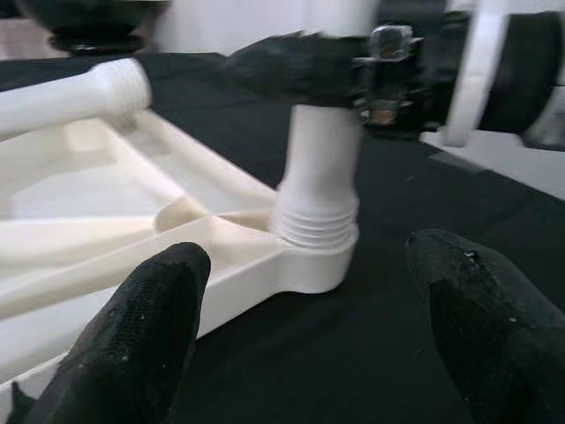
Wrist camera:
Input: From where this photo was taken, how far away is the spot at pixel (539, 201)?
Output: I'd say 36 cm.
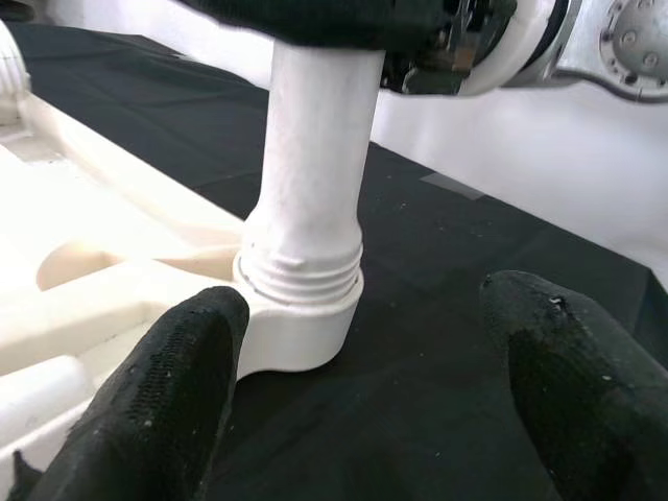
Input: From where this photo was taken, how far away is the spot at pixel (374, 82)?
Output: I'd say 15 cm.
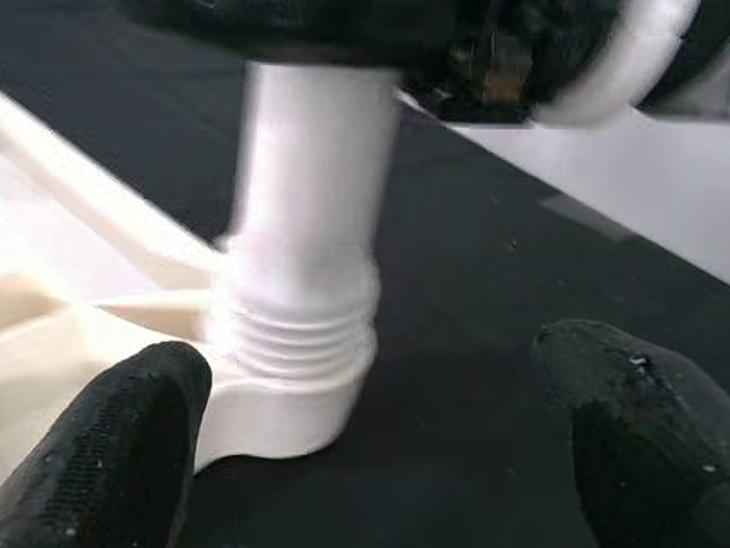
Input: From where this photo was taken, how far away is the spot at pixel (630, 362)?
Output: I'd say 8 cm.
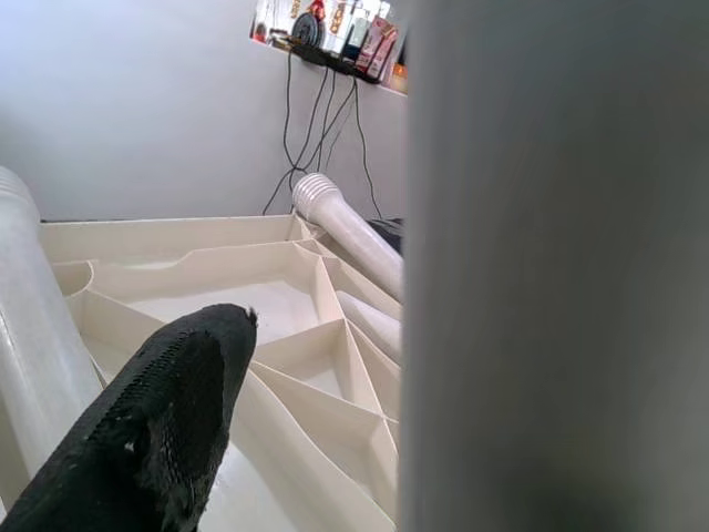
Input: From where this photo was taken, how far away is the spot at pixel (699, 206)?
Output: I'd say 5 cm.
